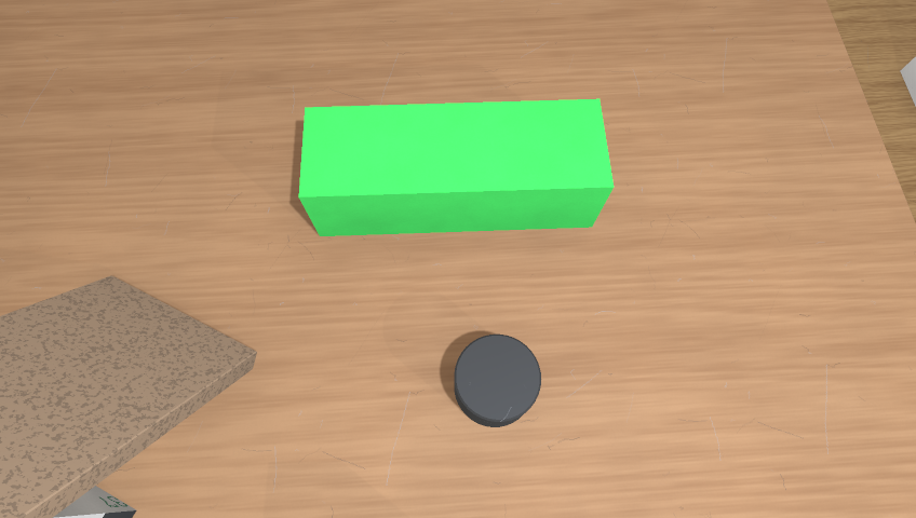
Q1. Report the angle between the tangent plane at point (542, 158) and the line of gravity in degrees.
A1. 90

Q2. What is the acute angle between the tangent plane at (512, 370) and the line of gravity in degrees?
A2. 90

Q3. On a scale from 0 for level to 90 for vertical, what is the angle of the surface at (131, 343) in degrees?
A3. 48

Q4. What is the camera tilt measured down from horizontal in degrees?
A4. 68

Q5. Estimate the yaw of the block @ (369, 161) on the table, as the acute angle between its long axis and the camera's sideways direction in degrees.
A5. 2

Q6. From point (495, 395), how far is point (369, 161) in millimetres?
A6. 126

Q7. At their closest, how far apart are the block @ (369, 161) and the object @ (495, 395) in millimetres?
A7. 65

